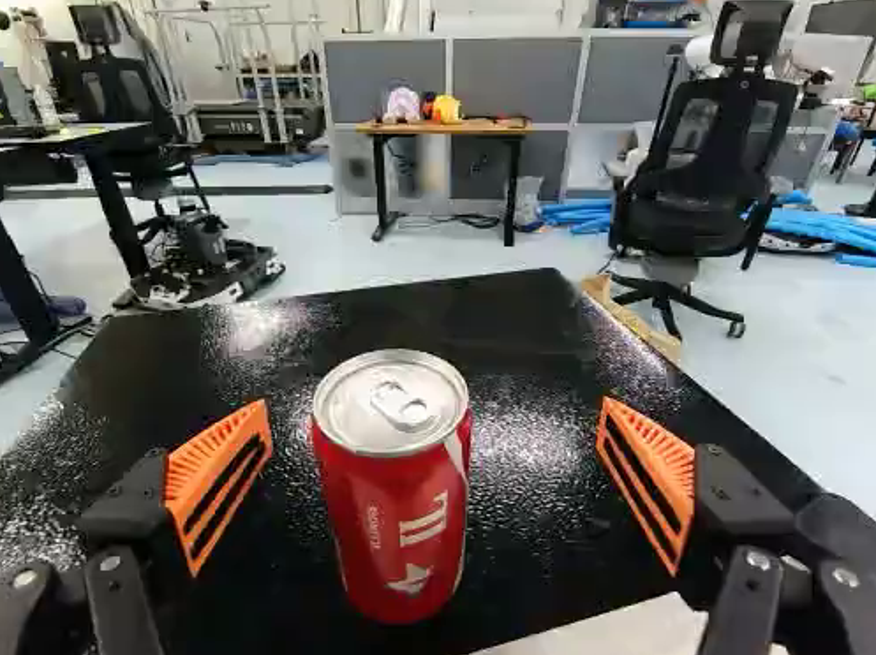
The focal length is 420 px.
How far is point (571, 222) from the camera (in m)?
3.021
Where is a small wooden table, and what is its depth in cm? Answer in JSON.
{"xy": [446, 127], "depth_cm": 235.6}
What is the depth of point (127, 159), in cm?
234.8
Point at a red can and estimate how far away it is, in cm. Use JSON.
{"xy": [395, 488], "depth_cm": 13.4}
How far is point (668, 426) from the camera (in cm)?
27.8
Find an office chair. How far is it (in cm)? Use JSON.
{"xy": [704, 164], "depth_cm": 153.1}
